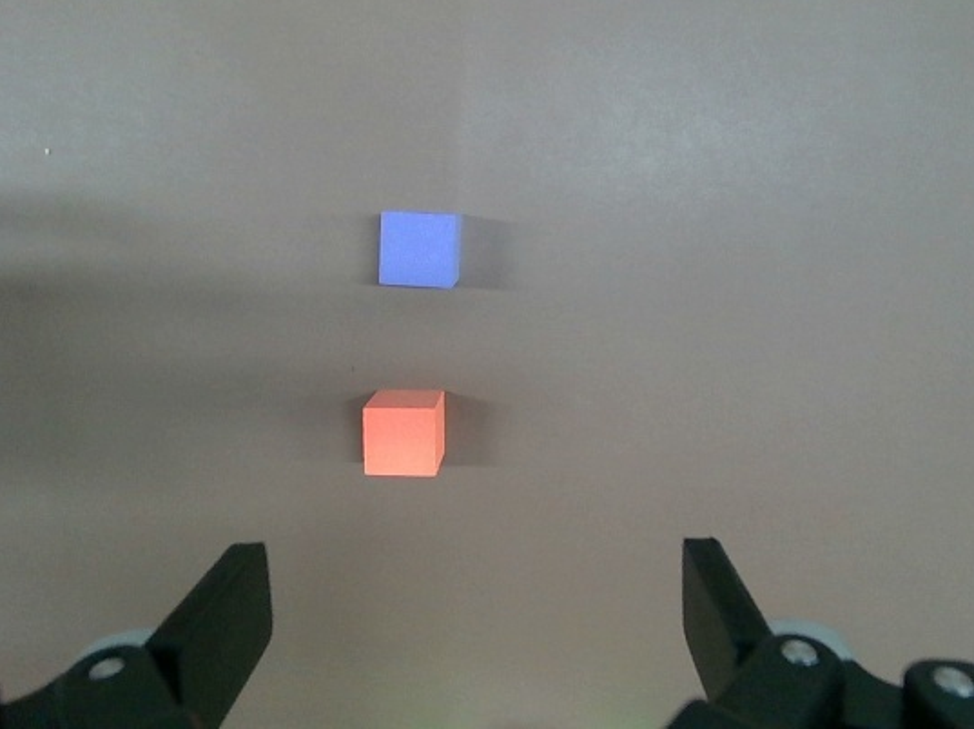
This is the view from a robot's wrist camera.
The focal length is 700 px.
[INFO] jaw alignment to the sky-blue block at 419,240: Left by 0.069m, up by 0.058m.
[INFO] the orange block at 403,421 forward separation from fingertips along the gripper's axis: 0.424m.
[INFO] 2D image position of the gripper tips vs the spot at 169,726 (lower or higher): Higher.
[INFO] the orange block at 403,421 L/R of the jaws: Left.
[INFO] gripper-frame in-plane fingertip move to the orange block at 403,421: Left by 0.087m, down by 0.096m.
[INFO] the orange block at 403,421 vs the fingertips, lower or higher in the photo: Higher.
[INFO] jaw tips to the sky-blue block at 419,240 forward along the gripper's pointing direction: 0.417m.
